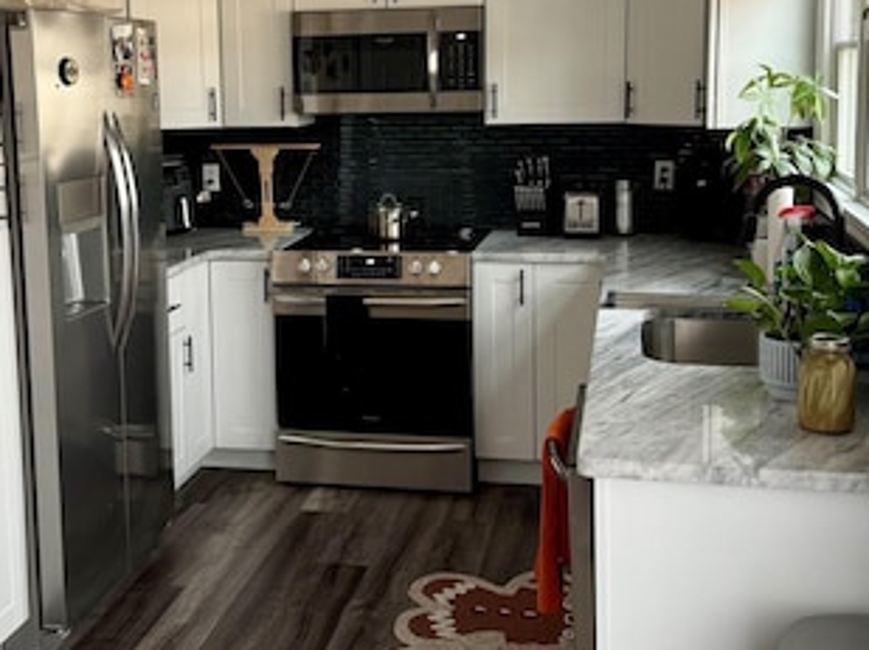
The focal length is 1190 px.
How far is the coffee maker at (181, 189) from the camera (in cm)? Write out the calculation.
Endpoints: (178, 155), (179, 233)
Physical size: about 32.7 cm
Size in the image = sqrt((179 - 178)^2 + (233 - 155)^2) = 78 px
Depth = focal length * physical size / size in the image = 1190 * 32.7 / 78 = 498.9 cm
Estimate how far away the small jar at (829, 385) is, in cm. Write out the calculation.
Endpoints: (827, 334), (824, 436)
Physical size: about 18.6 cm
Size in the image = sqrt((827 - 824)^2 + (436 - 334)^2) = 102 px
Depth = focal length * physical size / size in the image = 1190 * 18.6 / 102 = 217.0 cm
